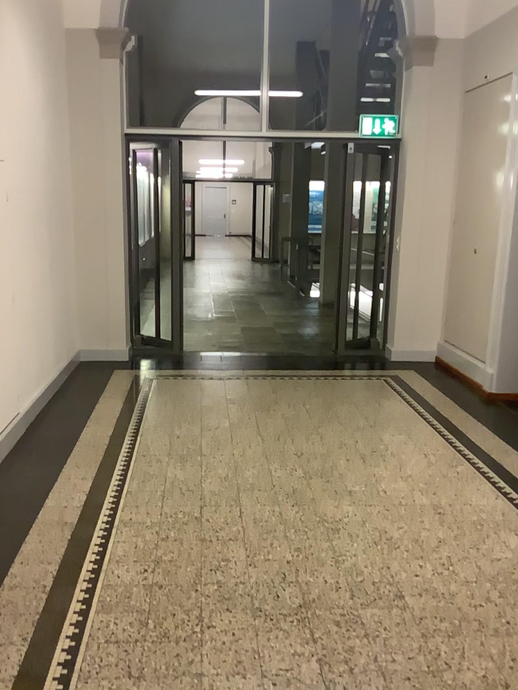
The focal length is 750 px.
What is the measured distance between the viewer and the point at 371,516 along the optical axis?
372 centimetres

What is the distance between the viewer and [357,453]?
4.67m

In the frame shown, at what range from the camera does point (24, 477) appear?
13.4ft

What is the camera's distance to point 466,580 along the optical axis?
3101 mm

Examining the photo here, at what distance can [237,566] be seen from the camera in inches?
124

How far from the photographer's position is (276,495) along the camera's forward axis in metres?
3.95

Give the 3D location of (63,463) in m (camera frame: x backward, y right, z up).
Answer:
(-4.33, -1.14, -0.69)

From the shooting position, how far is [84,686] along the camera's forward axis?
234cm

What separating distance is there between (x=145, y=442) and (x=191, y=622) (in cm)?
212

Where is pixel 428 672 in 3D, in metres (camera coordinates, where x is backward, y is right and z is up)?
(-2.47, 0.56, -1.09)

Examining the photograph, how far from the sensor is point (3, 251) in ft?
14.7

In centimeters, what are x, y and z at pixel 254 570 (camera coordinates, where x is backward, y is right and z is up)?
(-314, -2, -95)

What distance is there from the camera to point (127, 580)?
9.91ft
